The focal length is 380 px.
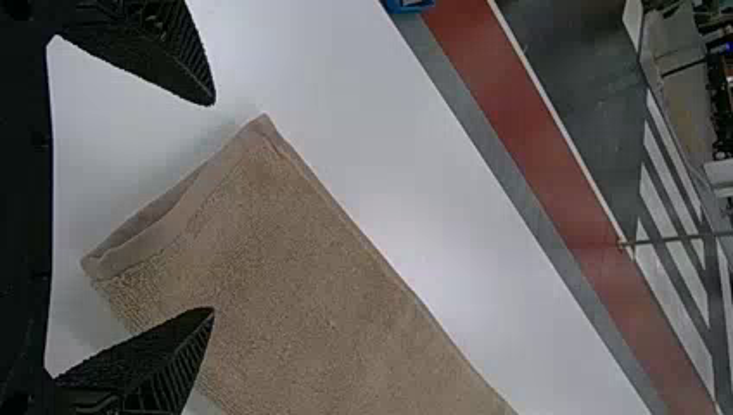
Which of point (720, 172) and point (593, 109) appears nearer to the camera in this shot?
point (593, 109)

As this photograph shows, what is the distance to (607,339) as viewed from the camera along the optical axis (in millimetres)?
2594

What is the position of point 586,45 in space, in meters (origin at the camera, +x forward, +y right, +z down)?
(3.846, 2.285, -1.662)

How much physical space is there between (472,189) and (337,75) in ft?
0.742

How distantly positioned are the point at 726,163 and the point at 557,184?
5251mm

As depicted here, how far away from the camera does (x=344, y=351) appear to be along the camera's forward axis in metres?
0.311

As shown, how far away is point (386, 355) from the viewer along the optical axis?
1.107 feet

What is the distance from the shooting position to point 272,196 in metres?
0.298

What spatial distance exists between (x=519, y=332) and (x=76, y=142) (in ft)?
1.650

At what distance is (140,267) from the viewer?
23.0 cm

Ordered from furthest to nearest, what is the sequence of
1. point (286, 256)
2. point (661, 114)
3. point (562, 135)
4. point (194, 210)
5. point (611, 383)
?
point (661, 114)
point (562, 135)
point (611, 383)
point (286, 256)
point (194, 210)

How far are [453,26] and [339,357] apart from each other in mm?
2266

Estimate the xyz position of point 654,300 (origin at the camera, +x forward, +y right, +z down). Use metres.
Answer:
(3.435, 2.668, 0.873)

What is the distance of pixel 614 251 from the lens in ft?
10.010

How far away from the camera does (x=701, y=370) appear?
3.889 meters

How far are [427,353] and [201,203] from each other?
25.5cm

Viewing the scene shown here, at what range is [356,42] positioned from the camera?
40.0 cm

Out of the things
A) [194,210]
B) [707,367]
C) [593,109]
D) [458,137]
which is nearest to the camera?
[194,210]

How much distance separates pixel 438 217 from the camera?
16.96 inches

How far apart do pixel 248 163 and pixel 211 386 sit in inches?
6.26

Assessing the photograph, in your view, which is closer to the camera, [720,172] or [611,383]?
[611,383]

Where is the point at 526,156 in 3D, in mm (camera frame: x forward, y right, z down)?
(2397, 1025, -318)

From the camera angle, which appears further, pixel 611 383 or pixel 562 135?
pixel 562 135
